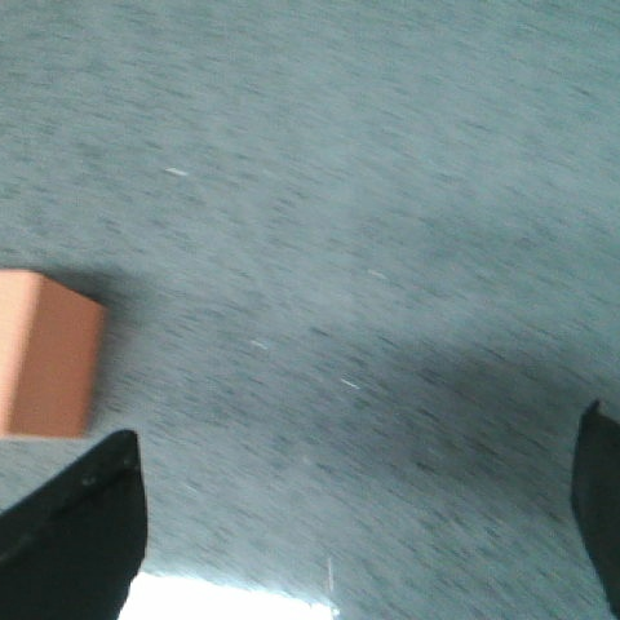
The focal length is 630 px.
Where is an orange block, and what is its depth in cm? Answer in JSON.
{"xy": [20, 336], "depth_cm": 22.2}
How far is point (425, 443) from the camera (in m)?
0.272
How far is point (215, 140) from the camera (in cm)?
30.6
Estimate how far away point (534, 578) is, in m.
0.259
